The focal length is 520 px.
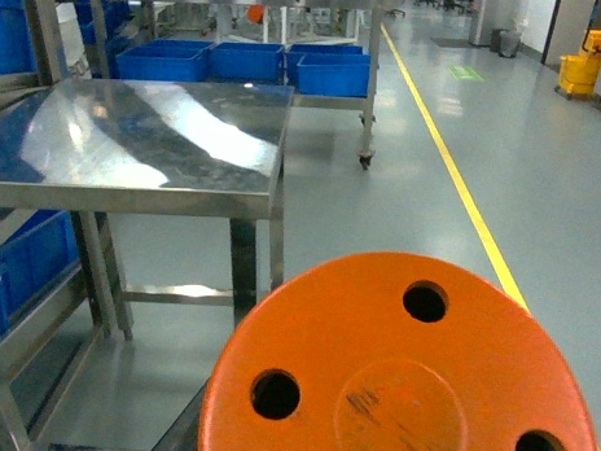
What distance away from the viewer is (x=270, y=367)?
6.8 cm

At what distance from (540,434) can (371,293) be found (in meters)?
0.028

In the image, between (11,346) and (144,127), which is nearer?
(144,127)

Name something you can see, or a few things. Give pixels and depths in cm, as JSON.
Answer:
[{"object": "orange cap", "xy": [396, 417], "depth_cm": 6.8}]

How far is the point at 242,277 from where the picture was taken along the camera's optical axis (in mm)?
763

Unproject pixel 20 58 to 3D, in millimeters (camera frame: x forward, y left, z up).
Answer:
(1188, 635, 376)

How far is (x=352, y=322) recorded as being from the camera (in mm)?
70

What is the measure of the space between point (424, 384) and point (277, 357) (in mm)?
20

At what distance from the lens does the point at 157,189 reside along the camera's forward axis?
702mm

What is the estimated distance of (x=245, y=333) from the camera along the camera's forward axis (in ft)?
0.225

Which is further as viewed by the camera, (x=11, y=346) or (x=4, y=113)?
(x=11, y=346)

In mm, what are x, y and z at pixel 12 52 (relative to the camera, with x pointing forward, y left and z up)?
(1158, 636, 381)

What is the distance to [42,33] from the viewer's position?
1147 millimetres

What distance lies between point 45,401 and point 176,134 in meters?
0.898

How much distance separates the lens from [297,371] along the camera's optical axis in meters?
0.069

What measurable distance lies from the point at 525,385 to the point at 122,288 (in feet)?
5.036

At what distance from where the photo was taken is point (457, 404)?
0.068 meters

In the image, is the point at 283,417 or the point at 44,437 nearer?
the point at 283,417
